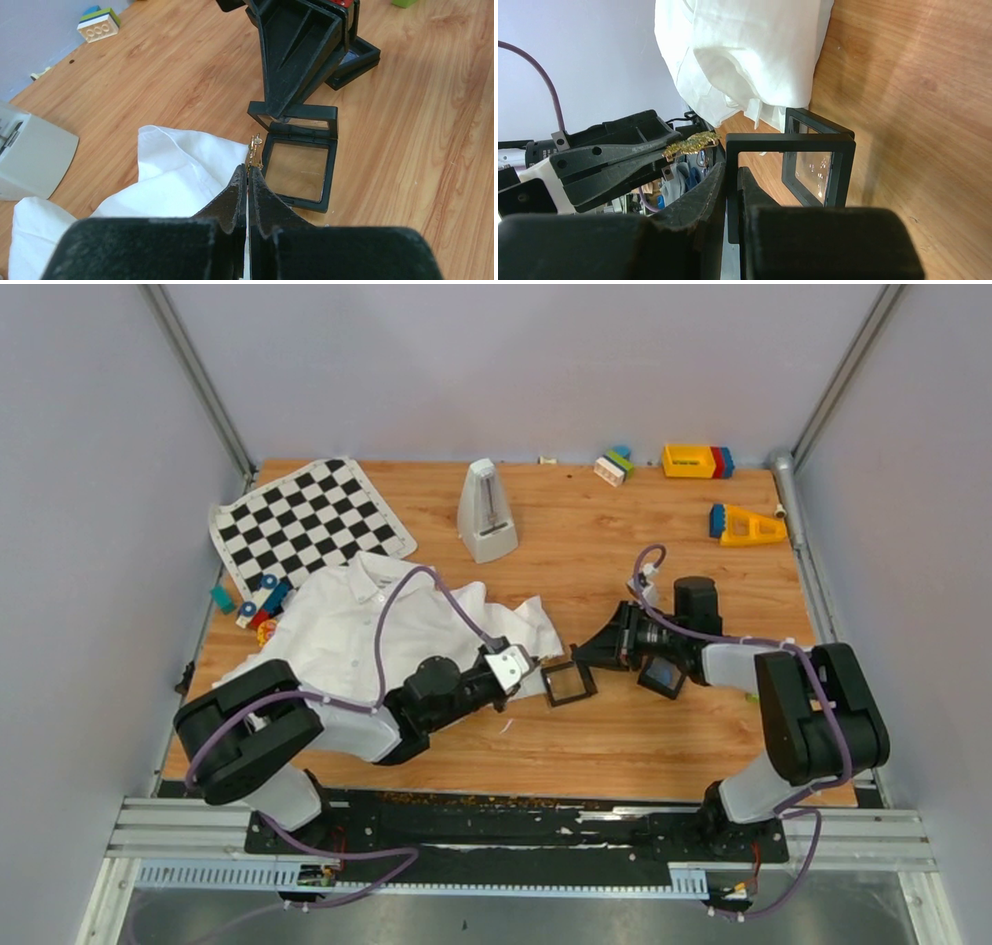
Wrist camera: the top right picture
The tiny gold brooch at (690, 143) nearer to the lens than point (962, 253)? no
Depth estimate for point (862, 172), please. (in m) It's roughly 0.161 metres from the lens.
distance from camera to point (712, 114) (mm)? Its depth is about 327 millimetres.
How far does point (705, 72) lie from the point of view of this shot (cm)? Somewhere near 16.8 centimetres.
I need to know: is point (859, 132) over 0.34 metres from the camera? no
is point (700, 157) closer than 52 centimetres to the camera no
